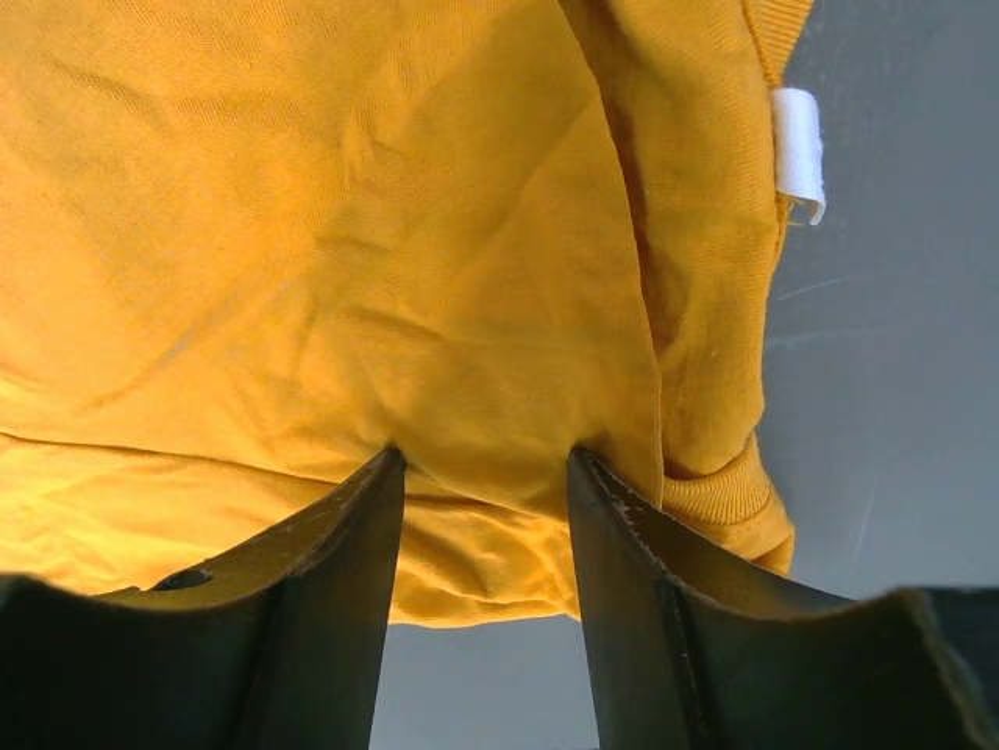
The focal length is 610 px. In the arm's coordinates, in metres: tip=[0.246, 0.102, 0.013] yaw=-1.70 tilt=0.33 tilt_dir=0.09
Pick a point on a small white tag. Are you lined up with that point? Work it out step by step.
Small white tag: at (796, 108)
Where the gripper would land: (484, 463)
Gap right in the picture ≈ 0.045 m
Gap up in the picture ≈ 0.085 m
Picture right, in the arm's axes = (cos(yaw), sin(yaw)) = (cos(-1.70), sin(-1.70)) = (-0.129, -0.992)
Picture up, in the arm's axes = (-sin(yaw), cos(yaw)) = (0.992, -0.129)
Move = gap right × picture right + gap up × picture up = 0.045 × (-0.129, -0.992) + 0.085 × (0.992, -0.129) = (0.079, -0.056) m
Target = tip + move = (0.246, 0.102) + (0.079, -0.056) = (0.325, 0.046) m
Distance to move = √(0.079² + (-0.056)²) = 0.097 m
Lined up (within 0.02 m)? 0.097 ≥ 0.02, so no
